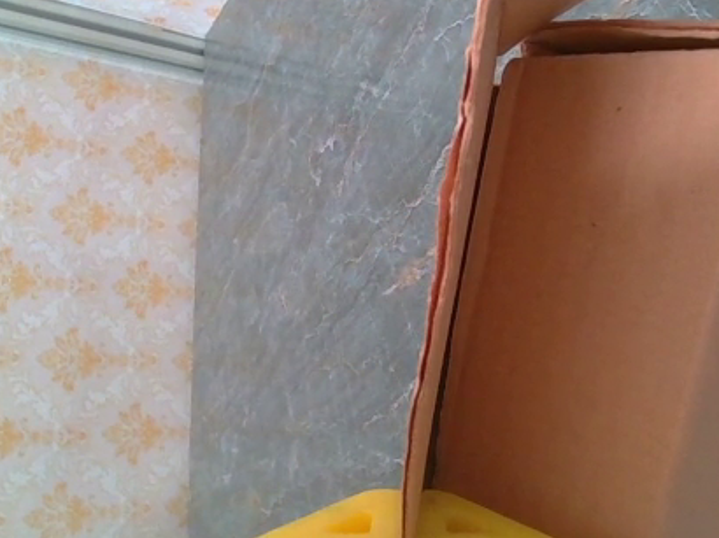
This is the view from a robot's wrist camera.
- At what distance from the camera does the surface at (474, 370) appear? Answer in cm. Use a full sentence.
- The surface at (474, 370) is at a depth of 9.2cm.
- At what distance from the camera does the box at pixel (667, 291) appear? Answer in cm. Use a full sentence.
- The box at pixel (667, 291) is at a depth of 7.5cm.
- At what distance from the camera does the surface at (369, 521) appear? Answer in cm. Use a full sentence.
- The surface at (369, 521) is at a depth of 8.1cm.
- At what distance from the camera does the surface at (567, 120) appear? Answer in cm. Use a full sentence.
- The surface at (567, 120) is at a depth of 8.3cm.
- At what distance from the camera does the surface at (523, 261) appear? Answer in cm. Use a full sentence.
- The surface at (523, 261) is at a depth of 8.7cm.
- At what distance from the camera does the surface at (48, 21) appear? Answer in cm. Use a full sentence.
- The surface at (48, 21) is at a depth of 69.1cm.
